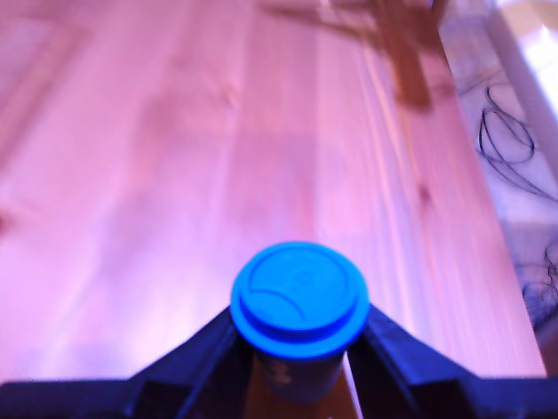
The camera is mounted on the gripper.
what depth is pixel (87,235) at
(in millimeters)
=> 163 millimeters
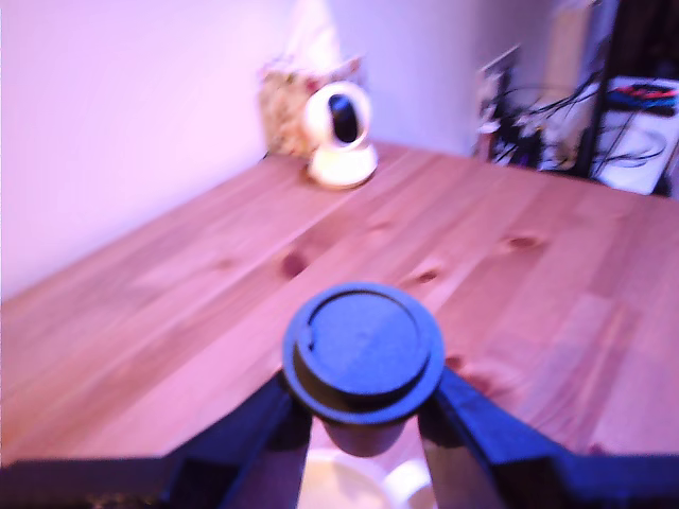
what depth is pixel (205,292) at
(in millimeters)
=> 467 millimeters
